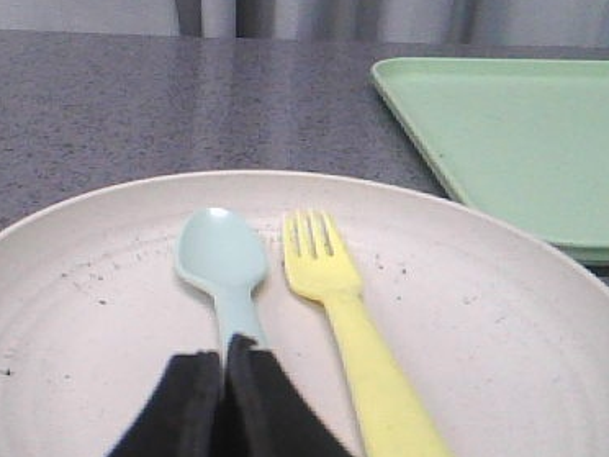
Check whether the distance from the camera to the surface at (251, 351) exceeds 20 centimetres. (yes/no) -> no
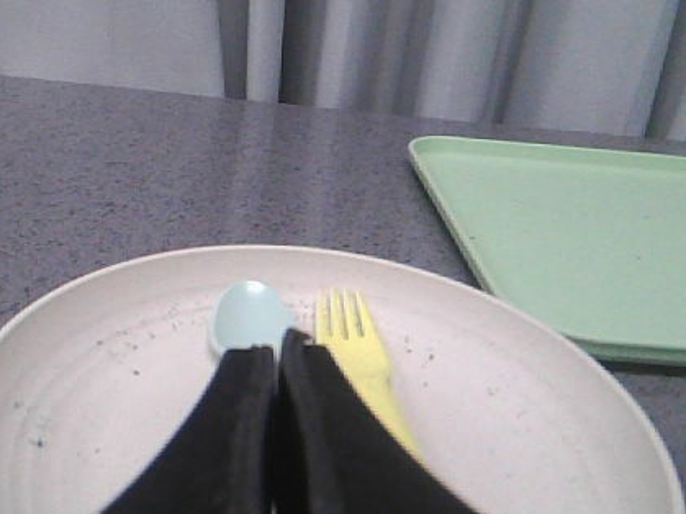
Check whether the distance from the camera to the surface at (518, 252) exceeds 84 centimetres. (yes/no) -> no
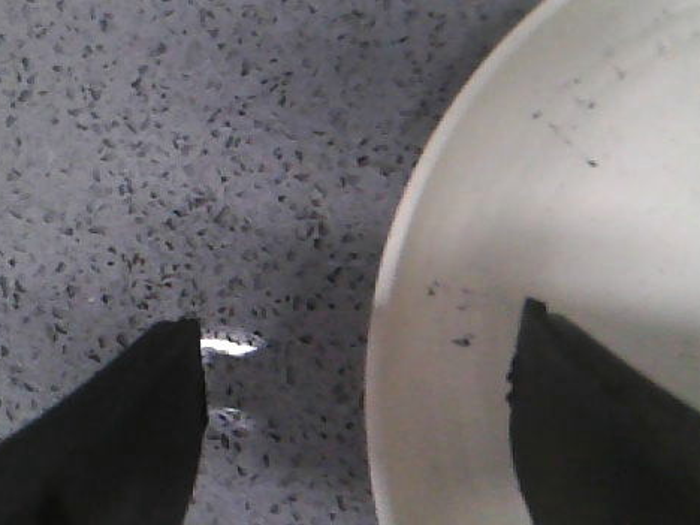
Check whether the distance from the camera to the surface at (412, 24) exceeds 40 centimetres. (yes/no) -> no
